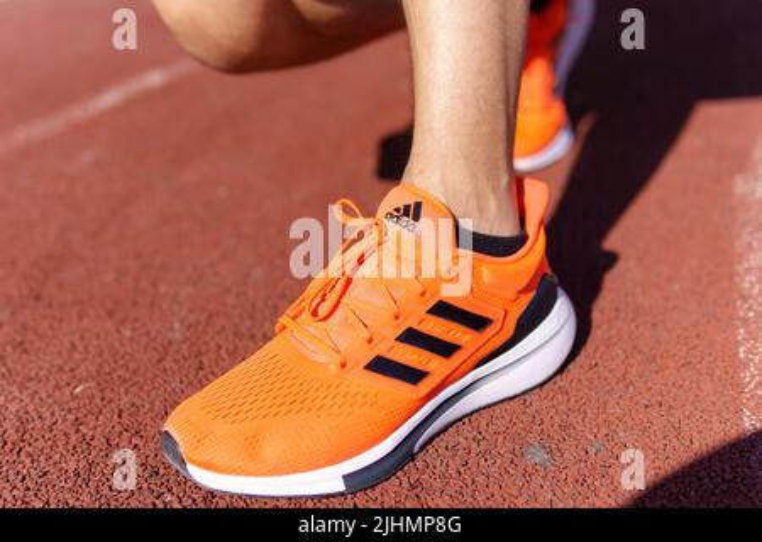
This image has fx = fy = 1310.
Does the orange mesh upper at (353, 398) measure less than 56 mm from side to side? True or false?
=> False
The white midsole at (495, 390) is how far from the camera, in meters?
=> Approximately 0.826 m
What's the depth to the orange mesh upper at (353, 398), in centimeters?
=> Approximately 77.8 cm
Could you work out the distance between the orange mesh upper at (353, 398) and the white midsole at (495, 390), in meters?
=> Approximately 0.101 m
